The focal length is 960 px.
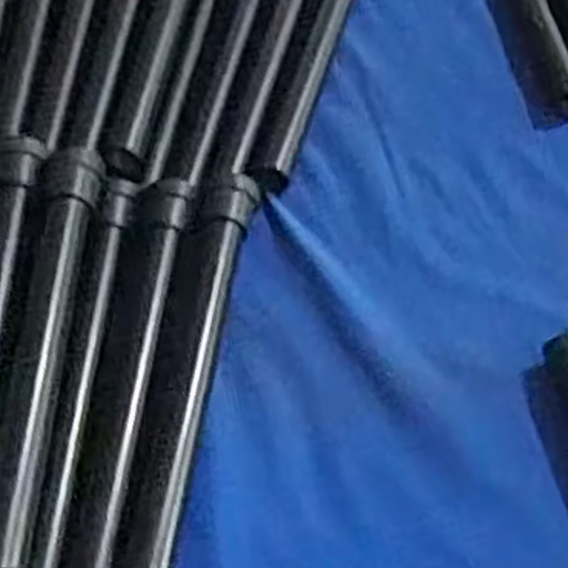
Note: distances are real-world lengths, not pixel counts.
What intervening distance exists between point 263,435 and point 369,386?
65mm

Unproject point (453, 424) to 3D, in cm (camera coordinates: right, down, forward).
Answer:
(9.0, 7.5, 51.5)

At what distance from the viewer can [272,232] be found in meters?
0.593

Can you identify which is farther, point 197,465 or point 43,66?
point 43,66

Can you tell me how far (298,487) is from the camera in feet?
1.644

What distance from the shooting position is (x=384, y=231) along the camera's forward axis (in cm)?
59.4

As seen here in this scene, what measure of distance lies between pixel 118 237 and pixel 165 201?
0.036m

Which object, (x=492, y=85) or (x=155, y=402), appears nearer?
(x=155, y=402)

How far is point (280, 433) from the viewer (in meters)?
0.519

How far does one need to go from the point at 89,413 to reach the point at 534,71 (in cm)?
38.4

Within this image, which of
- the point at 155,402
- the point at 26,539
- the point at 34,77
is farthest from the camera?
the point at 34,77

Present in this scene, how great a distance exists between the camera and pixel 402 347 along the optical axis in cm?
54.4

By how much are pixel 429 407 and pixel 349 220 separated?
13.8 centimetres

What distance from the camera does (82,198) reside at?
56.2cm

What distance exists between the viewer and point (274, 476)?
19.85 inches

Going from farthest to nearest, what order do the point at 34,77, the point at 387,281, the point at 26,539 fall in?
the point at 34,77 > the point at 387,281 > the point at 26,539

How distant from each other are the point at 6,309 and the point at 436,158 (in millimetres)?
287

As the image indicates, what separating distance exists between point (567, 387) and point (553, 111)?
22.1cm

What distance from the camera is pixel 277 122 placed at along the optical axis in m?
0.641

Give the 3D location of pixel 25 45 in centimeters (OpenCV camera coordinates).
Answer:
(-17.7, -16.4, 66.0)

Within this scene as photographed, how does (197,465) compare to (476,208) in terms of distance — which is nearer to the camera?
(197,465)

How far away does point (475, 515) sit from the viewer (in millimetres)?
487

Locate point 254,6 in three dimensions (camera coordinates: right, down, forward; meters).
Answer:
(-0.022, -0.202, 0.696)
